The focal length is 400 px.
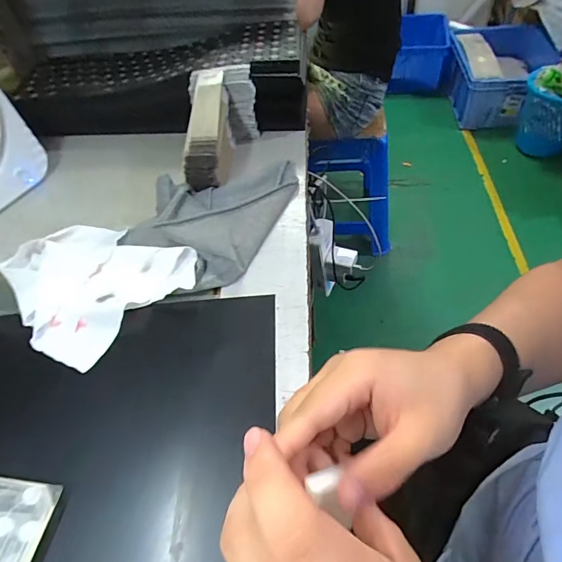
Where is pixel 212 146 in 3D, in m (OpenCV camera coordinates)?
(-0.070, -0.138, 0.414)

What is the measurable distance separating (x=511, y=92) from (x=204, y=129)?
234.4cm

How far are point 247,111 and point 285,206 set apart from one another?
0.476ft

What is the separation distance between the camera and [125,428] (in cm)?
30.6

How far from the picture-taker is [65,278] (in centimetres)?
38.7

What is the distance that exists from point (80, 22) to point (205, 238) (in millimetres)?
475

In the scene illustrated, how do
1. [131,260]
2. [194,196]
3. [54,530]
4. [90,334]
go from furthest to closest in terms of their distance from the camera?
[194,196] > [131,260] > [90,334] > [54,530]

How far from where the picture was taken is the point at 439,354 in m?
0.26

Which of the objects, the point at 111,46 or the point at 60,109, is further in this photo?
the point at 111,46

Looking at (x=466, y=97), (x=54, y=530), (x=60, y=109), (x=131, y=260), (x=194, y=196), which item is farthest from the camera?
(x=466, y=97)

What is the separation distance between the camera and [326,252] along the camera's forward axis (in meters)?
0.86

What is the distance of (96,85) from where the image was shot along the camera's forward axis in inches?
20.44

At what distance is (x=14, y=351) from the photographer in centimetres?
34.5

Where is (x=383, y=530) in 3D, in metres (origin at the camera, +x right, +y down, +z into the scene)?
(0.049, 0.119, 0.188)

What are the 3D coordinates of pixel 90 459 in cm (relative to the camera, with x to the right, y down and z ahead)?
(-13.5, 12.7, 28.8)

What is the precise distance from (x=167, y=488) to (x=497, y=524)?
0.27 metres

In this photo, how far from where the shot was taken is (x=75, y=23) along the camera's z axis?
2.019ft

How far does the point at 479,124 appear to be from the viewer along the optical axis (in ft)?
7.50

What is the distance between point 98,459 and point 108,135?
43.4 cm

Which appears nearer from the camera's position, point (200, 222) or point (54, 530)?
point (54, 530)

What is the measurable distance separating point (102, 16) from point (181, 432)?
24.42 inches

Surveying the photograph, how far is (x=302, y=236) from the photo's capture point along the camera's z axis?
40.6 centimetres

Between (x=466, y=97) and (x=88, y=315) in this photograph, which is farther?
(x=466, y=97)
